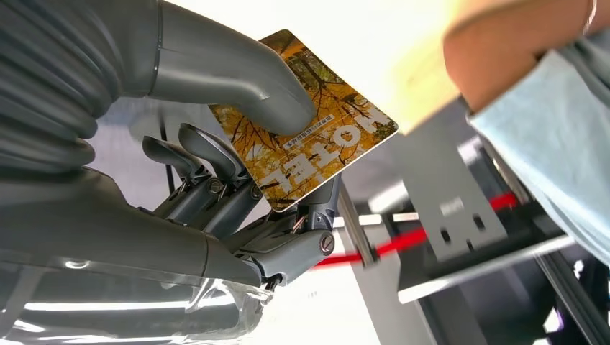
> depth from camera for the point at x=447, y=54
(Unit: inches) Just the number.
16.1
> I want to know how far the point at x=439, y=169 is from the camera. (Unit: inches) Just the number.
38.2
> Find the distance between the point at x=446, y=246 and the point at x=536, y=80. (Unit: inches) Just the number.
25.4
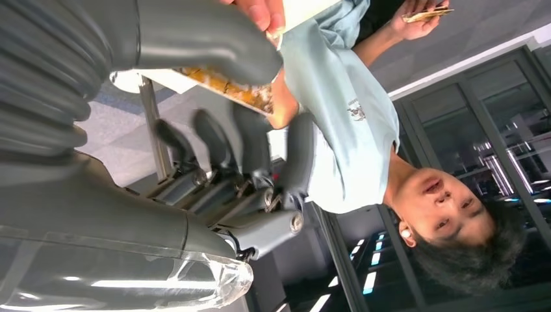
> depth from camera for the point at x=511, y=88
(Unit: inches) Just the number.
126.7
> I want to know how far the point at x=444, y=153 is from the camera. (Unit: inches) Just the number.
132.3
> Find the distance between the point at x=511, y=88 and the point at x=444, y=153. (Unit: inches) Just the number.
40.6
